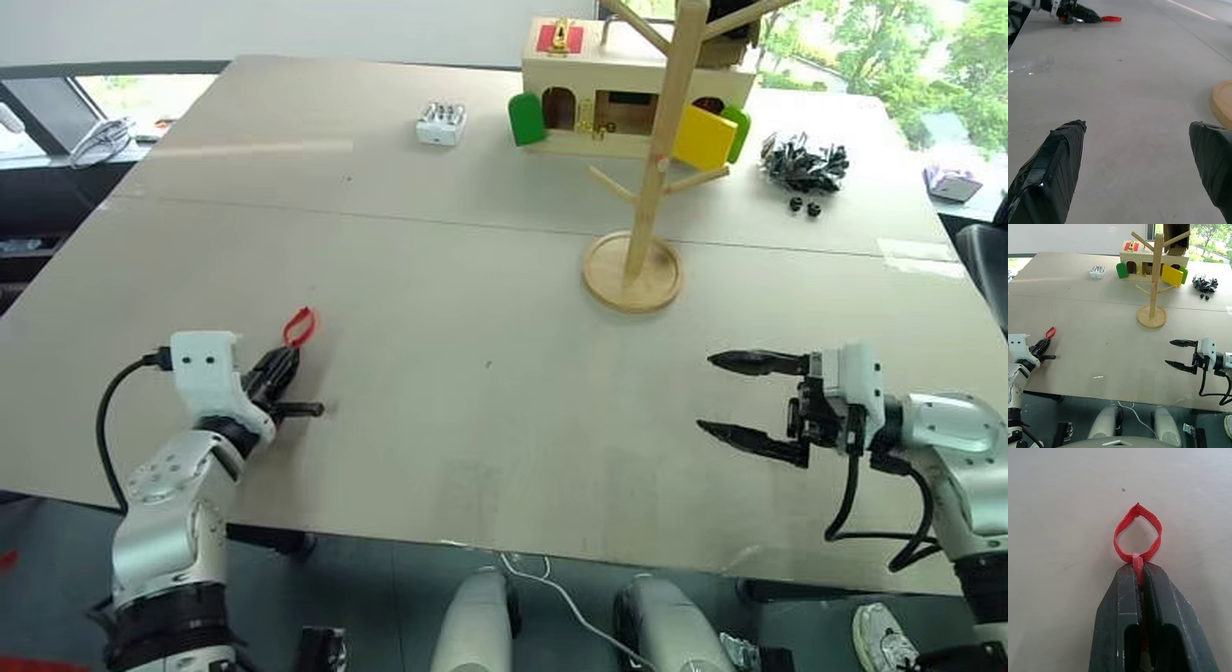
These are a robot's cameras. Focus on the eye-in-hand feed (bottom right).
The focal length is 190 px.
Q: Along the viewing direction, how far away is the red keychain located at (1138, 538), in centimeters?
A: About 11.8 cm
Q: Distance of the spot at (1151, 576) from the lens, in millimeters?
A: About 77 mm
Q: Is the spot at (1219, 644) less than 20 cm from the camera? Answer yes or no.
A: Yes
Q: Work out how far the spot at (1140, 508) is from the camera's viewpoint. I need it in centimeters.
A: About 11.9 cm
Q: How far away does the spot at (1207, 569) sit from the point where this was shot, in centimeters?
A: About 10.1 cm
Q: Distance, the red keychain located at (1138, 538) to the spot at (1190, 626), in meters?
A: About 0.070 m
